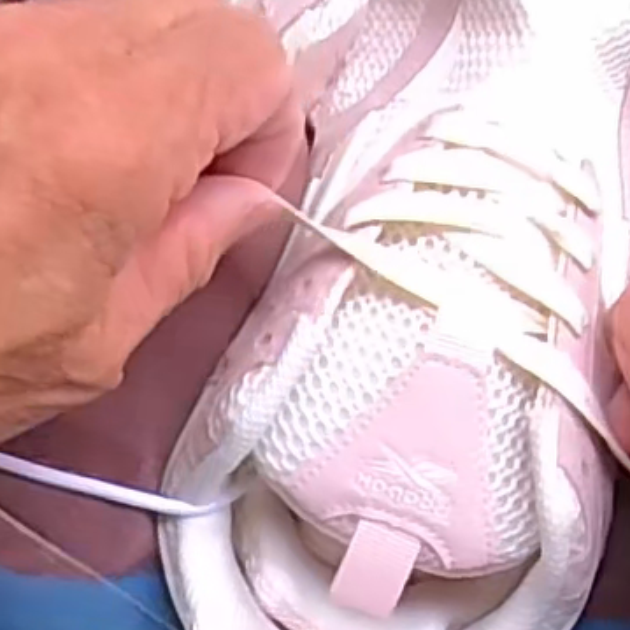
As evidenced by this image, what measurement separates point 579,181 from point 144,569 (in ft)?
0.477

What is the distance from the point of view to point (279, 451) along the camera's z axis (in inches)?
9.06

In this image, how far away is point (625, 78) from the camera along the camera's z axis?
256 millimetres

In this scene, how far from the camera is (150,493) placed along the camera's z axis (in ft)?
0.813

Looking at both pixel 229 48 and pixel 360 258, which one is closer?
pixel 229 48

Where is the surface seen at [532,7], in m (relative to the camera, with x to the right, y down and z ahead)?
(0.051, -0.072, 0.237)

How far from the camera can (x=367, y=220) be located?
228mm

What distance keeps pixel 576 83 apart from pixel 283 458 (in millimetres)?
113

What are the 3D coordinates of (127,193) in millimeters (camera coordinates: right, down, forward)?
(-30, -19, 165)

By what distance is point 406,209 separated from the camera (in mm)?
229

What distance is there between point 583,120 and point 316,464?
106 mm

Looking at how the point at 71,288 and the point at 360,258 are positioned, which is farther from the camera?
the point at 360,258

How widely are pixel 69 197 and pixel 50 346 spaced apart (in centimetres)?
2.5

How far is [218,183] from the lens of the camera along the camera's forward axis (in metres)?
0.205

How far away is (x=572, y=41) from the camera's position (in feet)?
0.779

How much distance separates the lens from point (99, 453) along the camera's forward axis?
23.7 cm

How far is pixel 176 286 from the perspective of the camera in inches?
7.80

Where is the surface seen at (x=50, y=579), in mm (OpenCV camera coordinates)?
(-63, 63, 246)

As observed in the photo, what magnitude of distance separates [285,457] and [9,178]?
9.7 cm

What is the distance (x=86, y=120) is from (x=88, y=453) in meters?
0.099
